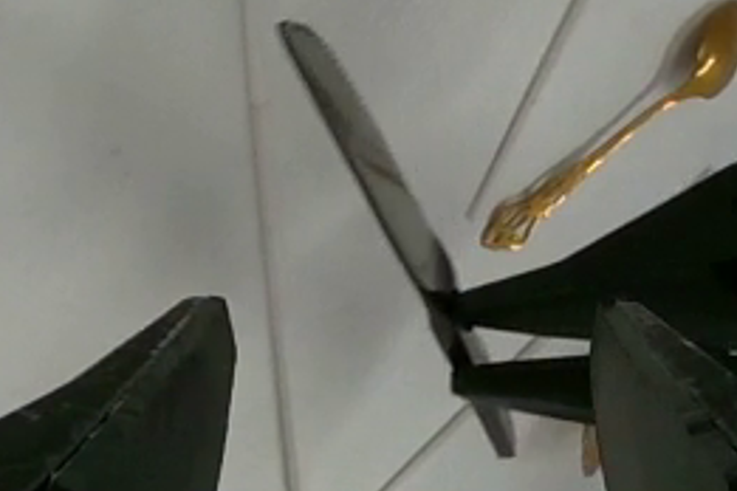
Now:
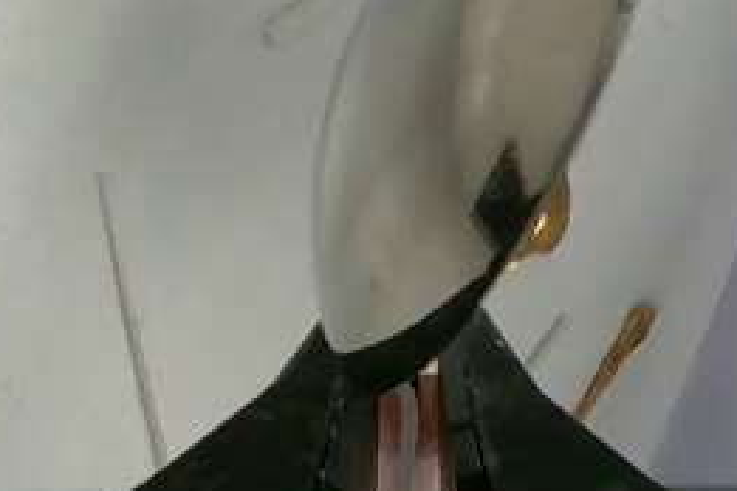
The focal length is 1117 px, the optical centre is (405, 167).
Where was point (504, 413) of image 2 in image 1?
on the gripper
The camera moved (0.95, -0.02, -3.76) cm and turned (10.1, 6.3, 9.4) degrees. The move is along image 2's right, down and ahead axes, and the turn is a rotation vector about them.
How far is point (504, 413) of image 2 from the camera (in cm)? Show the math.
In image 1: it moves with the camera, so can't triangulate
Depth by eye ≈ 9.9 cm
